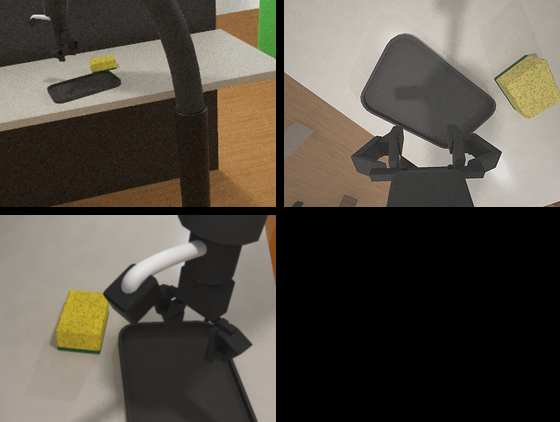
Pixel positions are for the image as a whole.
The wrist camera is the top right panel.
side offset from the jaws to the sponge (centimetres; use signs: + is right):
17.2
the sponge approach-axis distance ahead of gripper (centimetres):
7.9
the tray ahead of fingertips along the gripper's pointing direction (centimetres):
11.3
